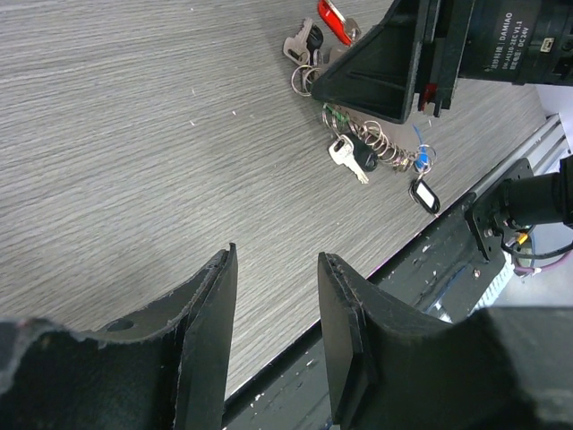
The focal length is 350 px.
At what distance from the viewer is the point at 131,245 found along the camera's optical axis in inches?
8.20

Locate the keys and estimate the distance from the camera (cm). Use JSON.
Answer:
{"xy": [351, 154], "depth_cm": 32.0}

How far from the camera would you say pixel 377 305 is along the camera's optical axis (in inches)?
3.39

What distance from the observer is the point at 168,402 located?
0.064 metres

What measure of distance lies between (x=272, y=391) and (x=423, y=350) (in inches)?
9.03

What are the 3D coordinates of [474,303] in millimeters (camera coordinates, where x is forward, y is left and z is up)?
(403, -217, -100)

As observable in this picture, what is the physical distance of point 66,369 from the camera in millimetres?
36

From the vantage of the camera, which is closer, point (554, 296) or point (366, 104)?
point (366, 104)

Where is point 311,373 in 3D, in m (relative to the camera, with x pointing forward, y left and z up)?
(0.268, -0.018, -0.120)

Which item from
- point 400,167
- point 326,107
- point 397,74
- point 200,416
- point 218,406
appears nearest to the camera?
point 200,416

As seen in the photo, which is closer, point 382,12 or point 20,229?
point 20,229

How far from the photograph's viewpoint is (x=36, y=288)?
18.0 centimetres

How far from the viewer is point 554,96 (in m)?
0.622

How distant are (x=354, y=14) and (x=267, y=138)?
0.599 feet

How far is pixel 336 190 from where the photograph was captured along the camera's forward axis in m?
0.307

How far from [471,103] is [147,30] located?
0.414m

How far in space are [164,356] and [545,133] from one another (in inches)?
29.04

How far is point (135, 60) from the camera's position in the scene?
22.3 cm
